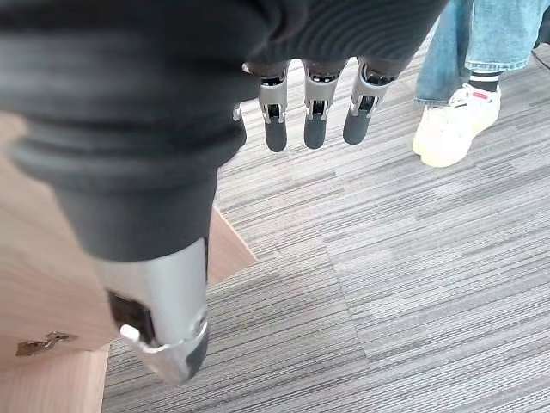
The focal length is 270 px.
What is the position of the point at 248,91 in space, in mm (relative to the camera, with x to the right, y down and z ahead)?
(-3, -29, 61)

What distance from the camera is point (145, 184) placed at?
0.180ft

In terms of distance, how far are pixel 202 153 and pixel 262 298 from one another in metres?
0.572

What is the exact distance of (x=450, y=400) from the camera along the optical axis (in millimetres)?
447

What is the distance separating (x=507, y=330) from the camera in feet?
1.555

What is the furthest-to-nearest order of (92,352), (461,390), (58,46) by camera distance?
(92,352), (461,390), (58,46)

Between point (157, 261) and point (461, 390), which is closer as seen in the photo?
point (157, 261)

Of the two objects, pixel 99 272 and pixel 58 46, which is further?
pixel 99 272

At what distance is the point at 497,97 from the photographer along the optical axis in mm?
508

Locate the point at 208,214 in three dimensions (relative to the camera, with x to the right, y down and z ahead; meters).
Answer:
(-0.014, -0.001, 0.071)

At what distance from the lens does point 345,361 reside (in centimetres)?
50.7

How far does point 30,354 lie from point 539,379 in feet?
2.953

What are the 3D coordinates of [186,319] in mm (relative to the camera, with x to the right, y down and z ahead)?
(-21, 28, 76)

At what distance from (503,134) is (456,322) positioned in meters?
0.479

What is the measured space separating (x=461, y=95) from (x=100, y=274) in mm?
664

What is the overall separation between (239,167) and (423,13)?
0.739m

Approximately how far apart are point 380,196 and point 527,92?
1.602ft

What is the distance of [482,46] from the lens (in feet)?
1.524

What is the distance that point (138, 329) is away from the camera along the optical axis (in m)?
0.073

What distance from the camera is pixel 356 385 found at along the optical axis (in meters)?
0.486

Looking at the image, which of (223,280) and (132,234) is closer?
(132,234)

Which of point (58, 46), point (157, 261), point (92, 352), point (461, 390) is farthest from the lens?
point (92, 352)

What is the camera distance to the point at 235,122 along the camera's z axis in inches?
2.50
